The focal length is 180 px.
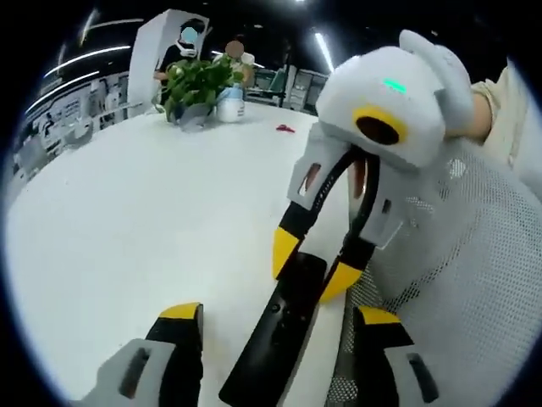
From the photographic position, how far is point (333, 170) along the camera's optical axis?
0.122 metres

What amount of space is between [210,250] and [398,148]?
0.184 metres

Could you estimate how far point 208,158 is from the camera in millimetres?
334

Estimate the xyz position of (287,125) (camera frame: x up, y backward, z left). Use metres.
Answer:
(0.391, -0.702, -0.031)

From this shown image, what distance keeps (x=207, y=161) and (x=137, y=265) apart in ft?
0.806

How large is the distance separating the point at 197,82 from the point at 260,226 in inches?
23.00

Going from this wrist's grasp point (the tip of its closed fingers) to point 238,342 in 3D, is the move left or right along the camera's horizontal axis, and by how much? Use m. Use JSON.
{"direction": "left", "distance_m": 0.031}

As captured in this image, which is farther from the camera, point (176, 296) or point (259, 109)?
point (259, 109)

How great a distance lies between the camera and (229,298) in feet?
0.465

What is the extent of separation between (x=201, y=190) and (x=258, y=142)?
27.3 centimetres

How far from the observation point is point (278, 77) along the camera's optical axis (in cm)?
141.5

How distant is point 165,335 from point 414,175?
0.560 ft

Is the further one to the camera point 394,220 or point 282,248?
point 282,248

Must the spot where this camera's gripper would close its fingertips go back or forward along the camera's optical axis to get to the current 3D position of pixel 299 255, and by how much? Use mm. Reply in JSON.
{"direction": "forward", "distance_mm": 51}

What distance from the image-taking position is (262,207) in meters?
0.247

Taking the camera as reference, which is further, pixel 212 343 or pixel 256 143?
pixel 256 143

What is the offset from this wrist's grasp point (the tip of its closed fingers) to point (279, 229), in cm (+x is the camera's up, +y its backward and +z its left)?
(4.0, -2.0, -0.1)

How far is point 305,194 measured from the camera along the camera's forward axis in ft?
0.436

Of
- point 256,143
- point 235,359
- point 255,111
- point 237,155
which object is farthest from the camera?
point 255,111

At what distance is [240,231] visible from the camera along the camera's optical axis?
20.5 cm

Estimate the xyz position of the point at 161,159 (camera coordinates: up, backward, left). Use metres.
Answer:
(0.118, -0.298, 0.248)

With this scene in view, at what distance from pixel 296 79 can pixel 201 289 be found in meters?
5.972

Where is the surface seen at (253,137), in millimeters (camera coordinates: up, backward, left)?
(229, -481, 78)

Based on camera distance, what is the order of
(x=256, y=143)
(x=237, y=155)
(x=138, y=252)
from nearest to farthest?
(x=138, y=252) → (x=237, y=155) → (x=256, y=143)

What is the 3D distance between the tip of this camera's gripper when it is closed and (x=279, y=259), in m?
0.030

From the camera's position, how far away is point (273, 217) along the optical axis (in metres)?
0.235

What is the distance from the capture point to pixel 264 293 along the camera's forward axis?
15.3 cm
